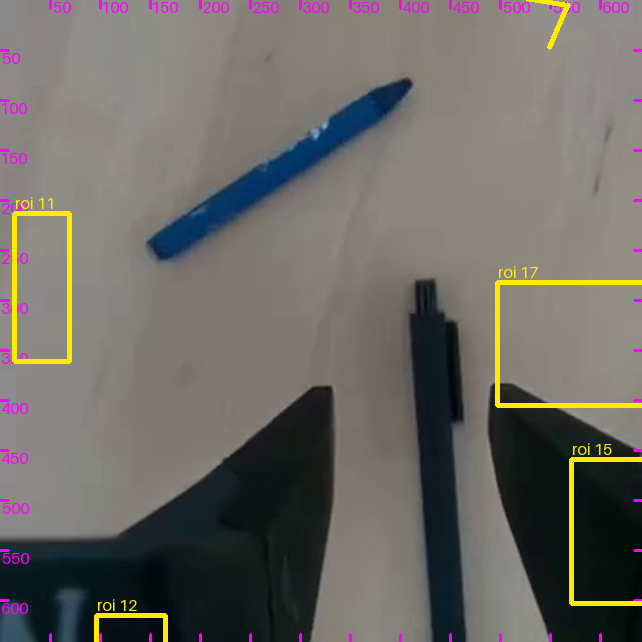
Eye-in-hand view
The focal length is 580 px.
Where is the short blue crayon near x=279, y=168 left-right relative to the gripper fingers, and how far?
3.3 cm left
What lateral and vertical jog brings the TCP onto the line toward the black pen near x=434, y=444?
1.2 cm right and 3.6 cm down
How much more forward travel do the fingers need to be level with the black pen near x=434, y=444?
4.6 cm
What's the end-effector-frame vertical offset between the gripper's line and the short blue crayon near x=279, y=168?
3.7 cm up
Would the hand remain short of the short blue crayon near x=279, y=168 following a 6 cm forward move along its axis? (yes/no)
Yes
